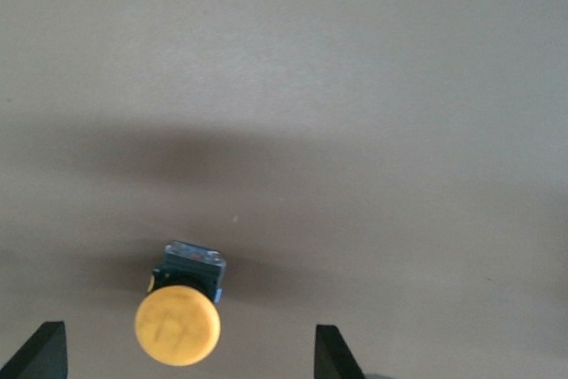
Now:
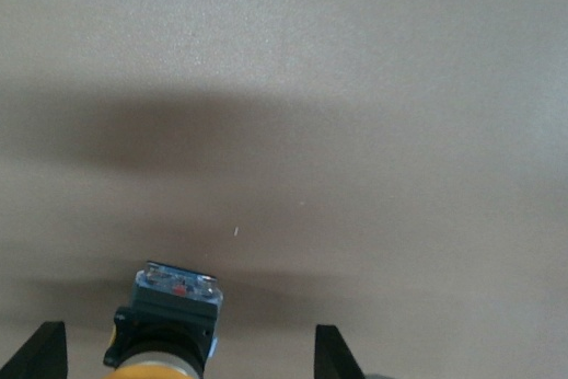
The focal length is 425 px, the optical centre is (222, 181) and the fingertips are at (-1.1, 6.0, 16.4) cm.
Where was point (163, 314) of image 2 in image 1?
[185, 270]
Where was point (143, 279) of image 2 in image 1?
[171, 250]
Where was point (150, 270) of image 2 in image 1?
[175, 245]
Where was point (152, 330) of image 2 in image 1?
[178, 277]
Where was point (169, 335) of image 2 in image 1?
[189, 279]
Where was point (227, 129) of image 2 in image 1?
[231, 151]
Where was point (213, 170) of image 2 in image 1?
[220, 178]
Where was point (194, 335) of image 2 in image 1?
[206, 282]
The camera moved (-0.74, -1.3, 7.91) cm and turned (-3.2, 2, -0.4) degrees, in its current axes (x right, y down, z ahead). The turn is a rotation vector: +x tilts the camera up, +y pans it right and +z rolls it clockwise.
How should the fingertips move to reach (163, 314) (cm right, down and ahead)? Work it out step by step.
Same point in image 1: (185, 270)
Lens distortion: small
Corrected for the turn = (185, 270) rotated by (3.2, -2, 0.4) degrees = (170, 245)
Shift in y = 245 - 314 = -69 px
Pixels from centre = 245 - 181 = 64 px
Depth = (focal length * move down - pixels from centre * move ahead) / shift = (425 * (-1.3) - 64 * 7.91) / (-69) = (-552.5 - 506.24) / (-69) = -1058.74 / (-69) = 15.3 cm
Right of the camera = (x - centre x) * depth / focal length = (163 - 222) * 15.3 / 425 = -2.1 cm
Down from the camera = (y - centre y) * depth / focal length = (314 - 181) * 15.3 / 425 = 4.8 cm
Offset = (right, down, depth) - fingertips = (-2.1, 4.8, 15.3) - (-1.1, 6.0, 16.4) = (-1.0, -1.2, -1.1) cm
Between the fingers? maybe
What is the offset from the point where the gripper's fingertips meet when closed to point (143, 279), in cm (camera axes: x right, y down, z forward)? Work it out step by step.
Same point in image 1: (171, 250)
Lens distortion: small
Corrected for the turn = (171, 250) rotated by (3.2, -2, 0.4) degrees = (156, 226)
Shift in y = 226 - 279 = -53 px
Pixels from centre = 226 - 181 = 45 px
Depth = (focal length * move down - pixels from centre * move ahead) / shift = (425 * (-1.3) - 45 * 7.91) / (-53) = (-552.5 - 355.95) / (-53) = -908.45 / (-53) = 17.1 cm
Right of the camera = (x - centre x) * depth / focal length = (143 - 222) * 17.1 / 425 = -3.2 cm
Down from the camera = (y - centre y) * depth / focal length = (279 - 181) * 17.1 / 425 = 3.9 cm
Offset = (right, down, depth) - fingertips = (-3.2, 3.9, 17.1) - (-1.1, 6.0, 16.4) = (-2.1, -2.1, 0.7) cm
Between the fingers? no
